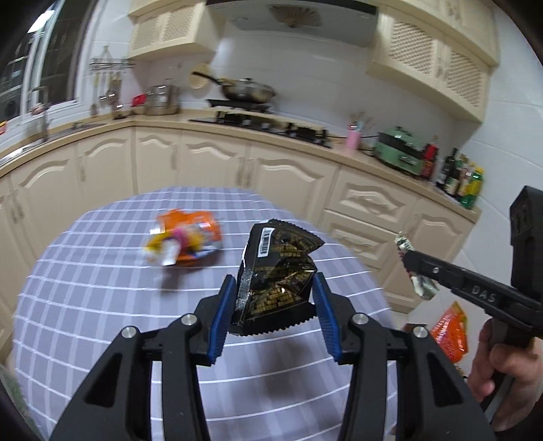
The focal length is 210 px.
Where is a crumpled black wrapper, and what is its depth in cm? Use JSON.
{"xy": [277, 275], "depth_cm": 11.9}
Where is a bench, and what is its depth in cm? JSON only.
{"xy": [101, 305], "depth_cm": 17.5}
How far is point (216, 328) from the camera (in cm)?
7.7
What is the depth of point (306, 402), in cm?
14.3
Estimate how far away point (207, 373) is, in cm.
15.6
